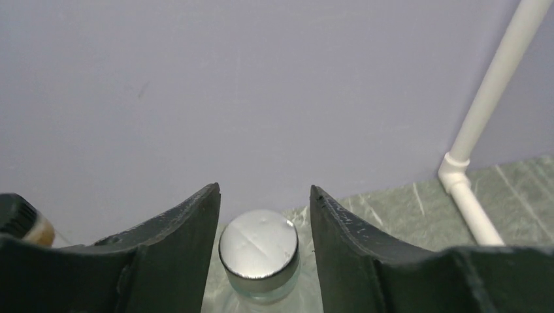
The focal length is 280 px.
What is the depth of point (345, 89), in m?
0.330
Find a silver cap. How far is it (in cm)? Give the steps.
Pixel: (259, 240)
Opposite edges: (257, 210), (260, 292)
Span in pixels = √((260 - 257)² + (292 - 210)²) = 82 px
Actual span ≈ 3.3 cm
Distance = focal length × actual span / span in pixels = 280 × 3.3 / 82 = 11.3 cm
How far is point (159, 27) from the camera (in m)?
0.253
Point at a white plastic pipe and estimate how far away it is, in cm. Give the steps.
Pixel: (504, 62)
Opposite edges: (487, 71), (507, 82)
Span in pixels = √((507 - 487)² + (82 - 71)²) = 23 px
Actual span ≈ 2.5 cm
Distance = focal length × actual span / span in pixels = 280 × 2.5 / 23 = 30.4 cm
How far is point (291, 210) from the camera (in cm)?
42.6
